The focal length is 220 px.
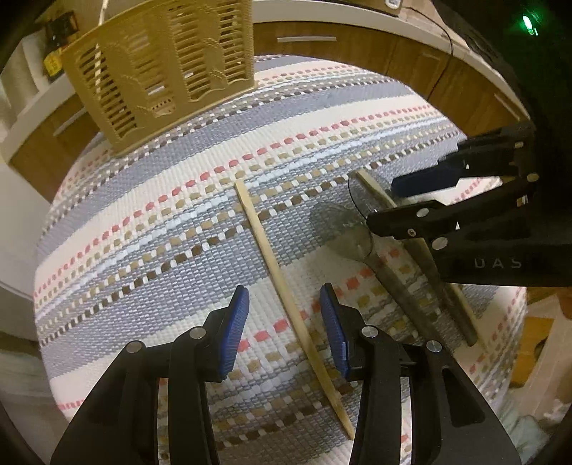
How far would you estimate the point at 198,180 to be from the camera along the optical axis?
163mm

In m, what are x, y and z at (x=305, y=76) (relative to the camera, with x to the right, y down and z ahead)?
(0.025, -0.215, 0.235)

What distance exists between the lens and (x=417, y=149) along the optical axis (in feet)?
0.62

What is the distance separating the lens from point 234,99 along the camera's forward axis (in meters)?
0.21

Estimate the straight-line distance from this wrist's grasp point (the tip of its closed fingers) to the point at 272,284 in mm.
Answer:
11

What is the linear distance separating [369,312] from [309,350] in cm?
4.4

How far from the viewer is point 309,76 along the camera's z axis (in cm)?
23.5

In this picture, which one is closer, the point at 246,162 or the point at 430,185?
the point at 430,185

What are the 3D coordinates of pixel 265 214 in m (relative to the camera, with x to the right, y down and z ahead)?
(-0.015, -0.016, 0.151)

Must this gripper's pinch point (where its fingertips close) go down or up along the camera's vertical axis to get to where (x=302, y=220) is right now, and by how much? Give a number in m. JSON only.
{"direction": "up", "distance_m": 0.047}

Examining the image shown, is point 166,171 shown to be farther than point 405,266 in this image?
Yes

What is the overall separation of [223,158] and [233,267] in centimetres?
9.5

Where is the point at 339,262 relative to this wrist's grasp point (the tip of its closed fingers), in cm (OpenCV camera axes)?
(3.4, -1.9, 0.9)

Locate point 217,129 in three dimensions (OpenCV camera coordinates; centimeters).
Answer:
(-6.7, -10.5, 18.8)

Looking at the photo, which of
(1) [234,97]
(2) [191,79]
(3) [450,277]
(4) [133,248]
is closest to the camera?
(3) [450,277]

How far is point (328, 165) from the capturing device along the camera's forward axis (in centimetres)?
17.1

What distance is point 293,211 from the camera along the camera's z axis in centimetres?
15.3

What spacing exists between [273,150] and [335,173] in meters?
0.06

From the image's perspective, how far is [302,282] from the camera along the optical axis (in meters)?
0.13

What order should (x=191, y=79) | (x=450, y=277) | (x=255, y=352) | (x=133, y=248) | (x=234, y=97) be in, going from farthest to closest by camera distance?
(x=234, y=97), (x=191, y=79), (x=133, y=248), (x=255, y=352), (x=450, y=277)

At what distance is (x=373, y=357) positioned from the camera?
2.38 inches

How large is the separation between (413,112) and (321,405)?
1.055 feet

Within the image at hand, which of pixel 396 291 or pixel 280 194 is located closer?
pixel 396 291

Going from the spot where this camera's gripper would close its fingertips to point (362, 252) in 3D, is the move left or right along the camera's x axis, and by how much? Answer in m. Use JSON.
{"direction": "right", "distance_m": 0.051}

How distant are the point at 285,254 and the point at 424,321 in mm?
109

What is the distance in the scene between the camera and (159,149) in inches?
7.01

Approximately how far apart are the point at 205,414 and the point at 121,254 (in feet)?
0.49
